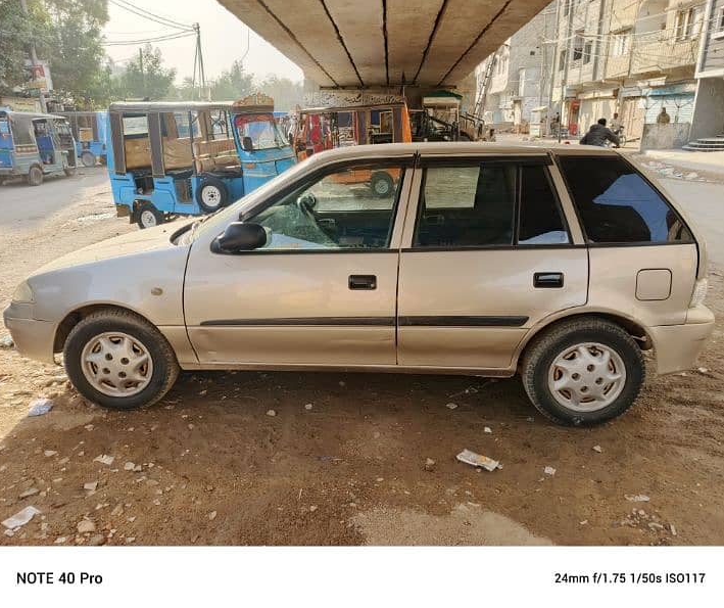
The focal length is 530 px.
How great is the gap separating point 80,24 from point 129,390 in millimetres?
39964

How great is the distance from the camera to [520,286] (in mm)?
3029

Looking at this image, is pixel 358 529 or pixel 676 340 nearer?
pixel 358 529

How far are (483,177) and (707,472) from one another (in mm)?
2036

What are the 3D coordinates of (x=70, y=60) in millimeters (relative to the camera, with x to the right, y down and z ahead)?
(-17569, -14673, 32076)

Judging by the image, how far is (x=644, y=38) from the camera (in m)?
28.6

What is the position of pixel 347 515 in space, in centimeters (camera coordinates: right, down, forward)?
(-7, 101, 254)

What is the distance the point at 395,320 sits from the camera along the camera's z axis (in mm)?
3108

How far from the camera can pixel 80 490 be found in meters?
2.72

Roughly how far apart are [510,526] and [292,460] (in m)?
1.20

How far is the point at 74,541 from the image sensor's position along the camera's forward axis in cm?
238

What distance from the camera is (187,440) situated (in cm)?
317

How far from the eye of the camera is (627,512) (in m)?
2.56

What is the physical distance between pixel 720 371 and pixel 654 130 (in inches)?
932

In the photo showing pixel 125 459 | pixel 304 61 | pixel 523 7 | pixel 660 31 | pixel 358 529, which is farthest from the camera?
pixel 660 31

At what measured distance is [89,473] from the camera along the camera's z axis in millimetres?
2862

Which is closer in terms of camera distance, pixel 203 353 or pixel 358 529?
pixel 358 529

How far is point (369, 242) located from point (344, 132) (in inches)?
384

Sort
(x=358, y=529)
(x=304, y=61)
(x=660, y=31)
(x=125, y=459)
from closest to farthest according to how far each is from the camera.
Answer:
1. (x=358, y=529)
2. (x=125, y=459)
3. (x=304, y=61)
4. (x=660, y=31)

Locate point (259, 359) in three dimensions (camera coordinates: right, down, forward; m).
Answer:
(-0.64, 0.35, 3.33)

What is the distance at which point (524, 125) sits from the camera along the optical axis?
154 ft

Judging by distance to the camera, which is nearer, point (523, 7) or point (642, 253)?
point (642, 253)

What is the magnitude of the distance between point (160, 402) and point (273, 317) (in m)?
1.10
